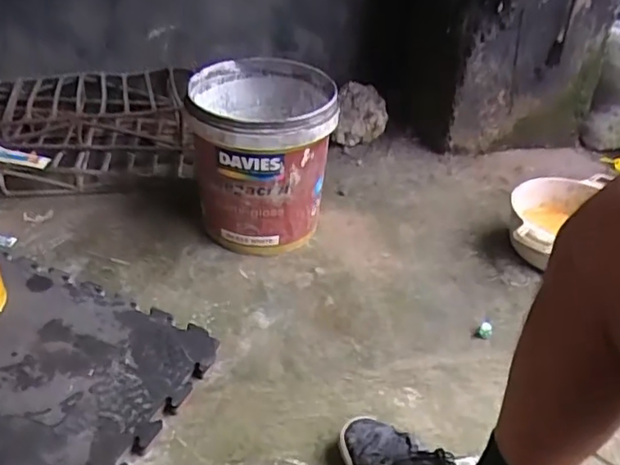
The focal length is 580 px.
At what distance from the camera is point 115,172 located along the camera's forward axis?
53.94 inches

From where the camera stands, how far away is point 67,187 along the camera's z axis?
1.366 metres

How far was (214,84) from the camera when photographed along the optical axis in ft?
4.048

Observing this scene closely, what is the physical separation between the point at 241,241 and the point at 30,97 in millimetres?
833

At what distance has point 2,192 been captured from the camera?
134.0cm

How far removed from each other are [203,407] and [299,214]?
45.4 cm

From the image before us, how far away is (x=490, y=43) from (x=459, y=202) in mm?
406

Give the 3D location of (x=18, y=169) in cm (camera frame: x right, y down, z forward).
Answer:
(-68.4, -14.9, 133.3)

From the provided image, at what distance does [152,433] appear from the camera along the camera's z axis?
2.750 feet

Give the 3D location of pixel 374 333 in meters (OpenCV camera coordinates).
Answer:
(0.115, 0.181, 1.051)

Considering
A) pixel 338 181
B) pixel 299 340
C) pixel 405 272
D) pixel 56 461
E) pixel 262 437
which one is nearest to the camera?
pixel 56 461

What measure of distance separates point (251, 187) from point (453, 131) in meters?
0.779

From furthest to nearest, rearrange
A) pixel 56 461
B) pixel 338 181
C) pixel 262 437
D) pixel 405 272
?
pixel 338 181 > pixel 405 272 > pixel 262 437 > pixel 56 461

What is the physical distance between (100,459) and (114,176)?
0.762m

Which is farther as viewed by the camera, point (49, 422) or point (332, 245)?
point (332, 245)

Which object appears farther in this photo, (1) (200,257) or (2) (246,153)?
(1) (200,257)

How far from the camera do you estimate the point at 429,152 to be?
165.8cm

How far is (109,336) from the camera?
974mm

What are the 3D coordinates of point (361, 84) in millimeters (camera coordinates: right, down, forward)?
(152, -437, 1739)

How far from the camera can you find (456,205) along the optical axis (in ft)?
4.733

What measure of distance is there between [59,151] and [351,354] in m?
0.878

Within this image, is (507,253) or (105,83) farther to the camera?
(105,83)

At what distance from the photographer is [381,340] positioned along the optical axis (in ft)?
3.411
